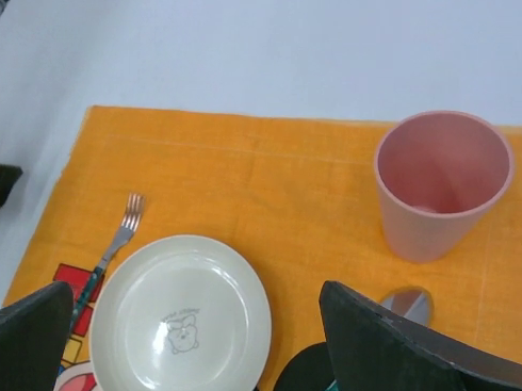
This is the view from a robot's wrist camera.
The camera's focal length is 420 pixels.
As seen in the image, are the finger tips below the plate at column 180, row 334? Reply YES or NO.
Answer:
NO.
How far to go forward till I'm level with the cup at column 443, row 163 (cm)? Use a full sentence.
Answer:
For the fingertips to be even with the cup at column 443, row 163, the arm must advance 18.3 centimeters.
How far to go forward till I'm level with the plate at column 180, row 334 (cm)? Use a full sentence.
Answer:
For the fingertips to be even with the plate at column 180, row 334, the arm must advance 12.1 centimeters.
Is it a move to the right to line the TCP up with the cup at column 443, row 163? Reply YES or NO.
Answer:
YES
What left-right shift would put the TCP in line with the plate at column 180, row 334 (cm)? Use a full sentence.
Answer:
Relative to the jaws, the side-to-side position of the plate at column 180, row 334 is 2.2 centimeters to the left.
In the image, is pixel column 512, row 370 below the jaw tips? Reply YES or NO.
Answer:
YES.
